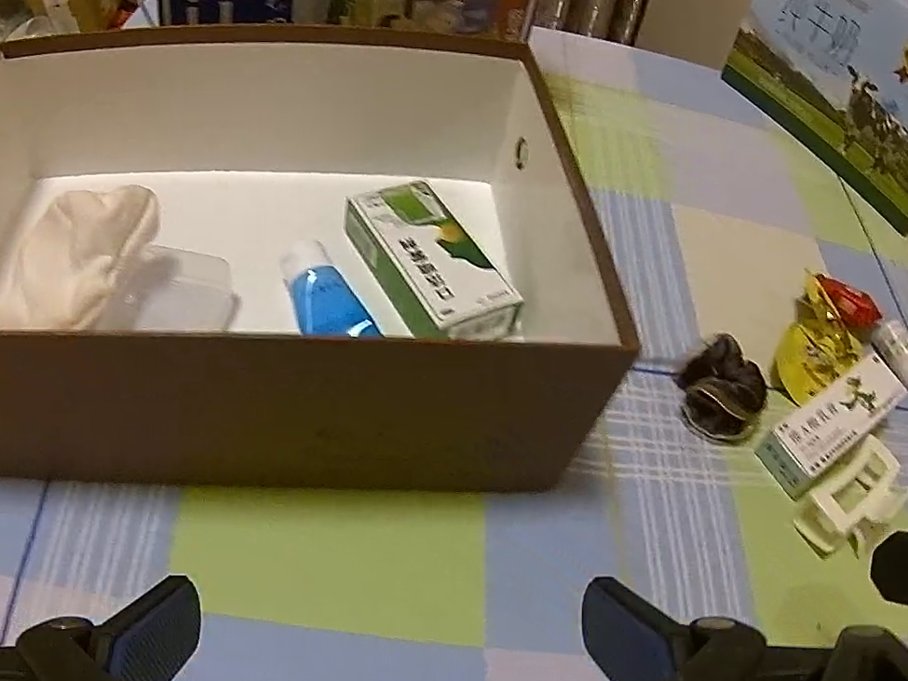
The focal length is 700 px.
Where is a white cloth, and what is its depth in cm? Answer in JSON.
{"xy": [84, 256], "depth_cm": 33.7}
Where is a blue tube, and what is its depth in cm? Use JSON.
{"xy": [331, 293], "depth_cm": 37.2}
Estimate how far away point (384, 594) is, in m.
0.31
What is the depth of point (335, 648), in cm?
28.9
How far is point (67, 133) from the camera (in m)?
0.41
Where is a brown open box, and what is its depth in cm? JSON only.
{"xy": [223, 405], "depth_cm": 26.6}
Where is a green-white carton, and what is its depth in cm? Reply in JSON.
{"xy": [433, 261], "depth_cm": 38.4}
